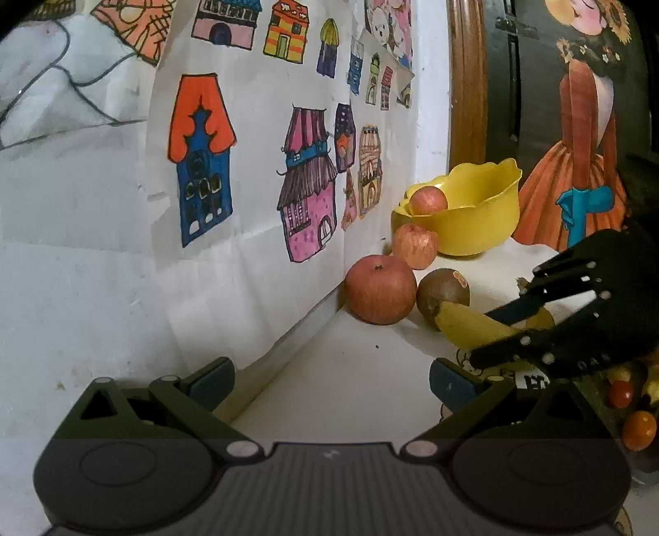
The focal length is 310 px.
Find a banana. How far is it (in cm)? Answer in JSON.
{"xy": [468, 328], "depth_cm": 21.1}
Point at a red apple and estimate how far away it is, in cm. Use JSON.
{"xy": [381, 285], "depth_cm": 26.4}
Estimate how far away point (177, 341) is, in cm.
13.0
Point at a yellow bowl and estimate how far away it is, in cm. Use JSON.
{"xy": [481, 216], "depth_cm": 36.3}
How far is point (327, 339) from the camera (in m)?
0.260
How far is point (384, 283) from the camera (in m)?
0.265
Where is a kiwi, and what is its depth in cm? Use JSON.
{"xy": [445, 283], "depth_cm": 26.0}
